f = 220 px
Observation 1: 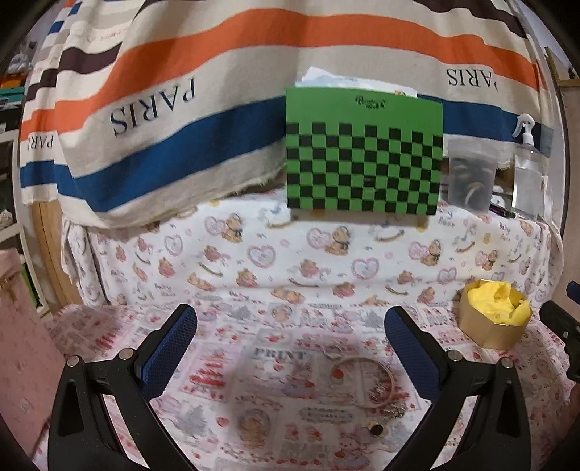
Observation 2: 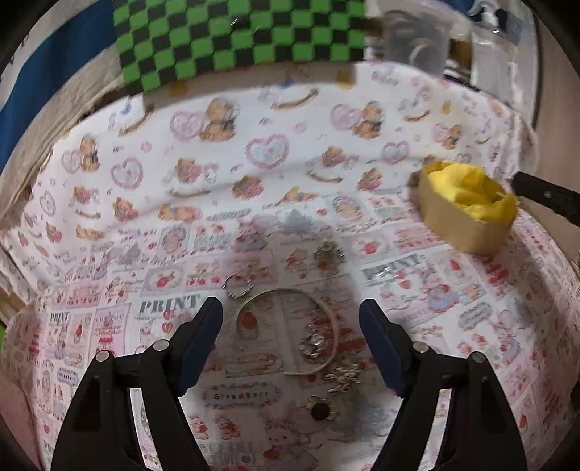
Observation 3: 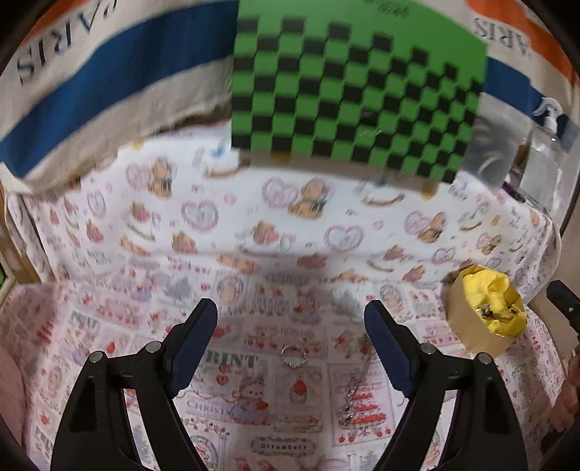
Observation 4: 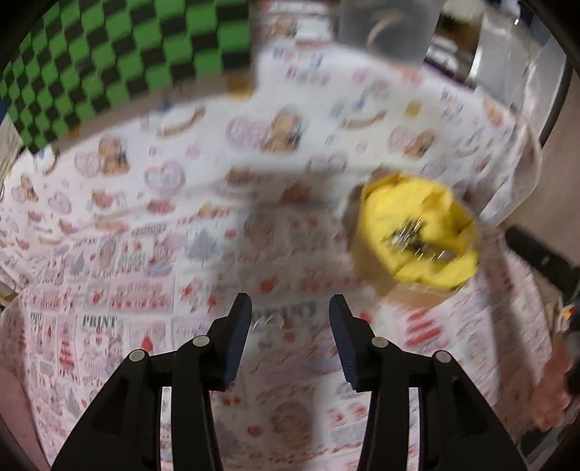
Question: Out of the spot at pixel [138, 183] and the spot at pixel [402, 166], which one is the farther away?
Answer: The spot at pixel [402, 166]

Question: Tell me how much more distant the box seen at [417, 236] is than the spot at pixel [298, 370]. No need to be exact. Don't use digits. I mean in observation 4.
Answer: Thirty-eight millimetres

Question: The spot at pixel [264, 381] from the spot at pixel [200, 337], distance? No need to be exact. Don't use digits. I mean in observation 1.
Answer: One hundred three millimetres

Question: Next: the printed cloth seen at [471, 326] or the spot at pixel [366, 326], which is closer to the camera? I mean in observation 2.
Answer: The spot at pixel [366, 326]

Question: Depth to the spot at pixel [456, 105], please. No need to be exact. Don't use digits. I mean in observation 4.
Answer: One hundred twenty-one millimetres

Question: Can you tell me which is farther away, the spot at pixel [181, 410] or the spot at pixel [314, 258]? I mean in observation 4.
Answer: The spot at pixel [314, 258]

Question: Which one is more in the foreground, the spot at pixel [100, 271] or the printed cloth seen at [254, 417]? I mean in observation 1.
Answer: The printed cloth seen at [254, 417]

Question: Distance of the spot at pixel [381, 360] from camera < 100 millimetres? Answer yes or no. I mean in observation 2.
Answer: Yes

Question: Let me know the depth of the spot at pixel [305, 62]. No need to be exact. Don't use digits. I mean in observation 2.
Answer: One hundred thirty millimetres

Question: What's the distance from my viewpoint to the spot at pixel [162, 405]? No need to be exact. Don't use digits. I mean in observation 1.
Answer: One hundred forty millimetres

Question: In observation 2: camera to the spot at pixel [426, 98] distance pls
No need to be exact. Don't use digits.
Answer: One hundred sixty millimetres

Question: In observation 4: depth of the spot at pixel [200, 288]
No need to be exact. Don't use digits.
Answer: One hundred seventy-one millimetres

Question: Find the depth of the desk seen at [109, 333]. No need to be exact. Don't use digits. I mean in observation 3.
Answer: One hundred fifty-two millimetres

